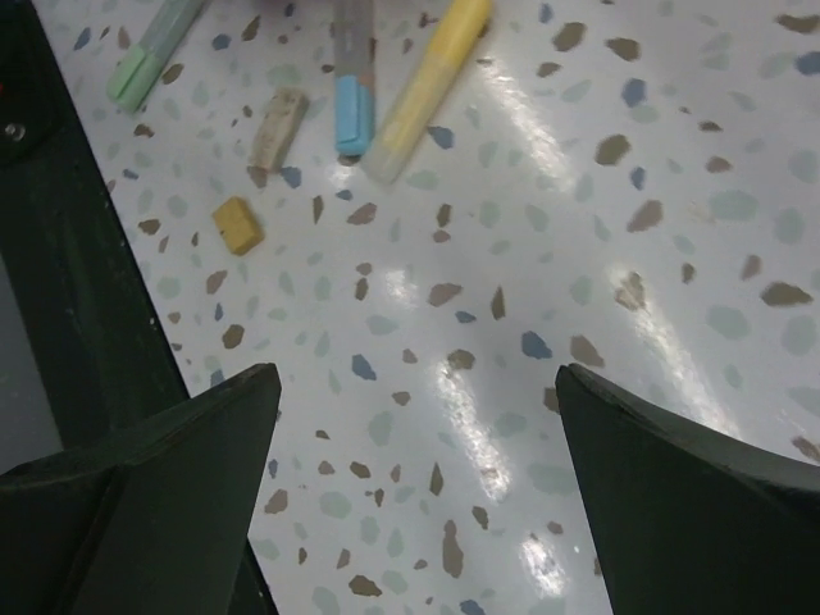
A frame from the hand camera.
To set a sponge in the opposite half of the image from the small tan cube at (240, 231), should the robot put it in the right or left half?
right

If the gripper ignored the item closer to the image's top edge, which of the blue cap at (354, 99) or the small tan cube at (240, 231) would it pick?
the small tan cube

